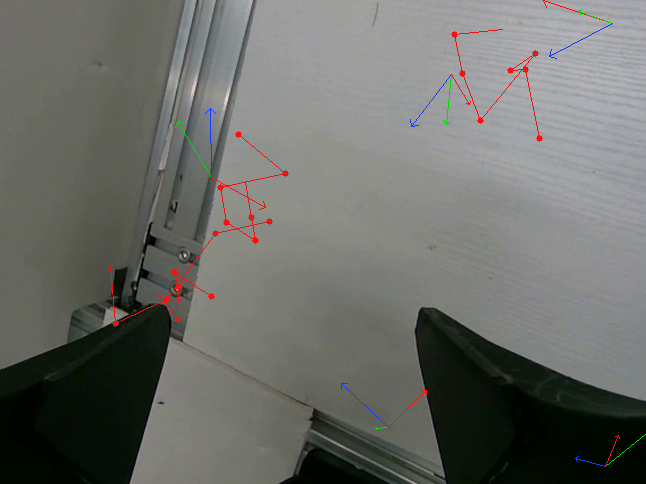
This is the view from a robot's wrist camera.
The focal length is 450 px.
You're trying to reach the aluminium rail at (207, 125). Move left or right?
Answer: left
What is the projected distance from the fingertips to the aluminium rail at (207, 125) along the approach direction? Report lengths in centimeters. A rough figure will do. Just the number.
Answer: 21
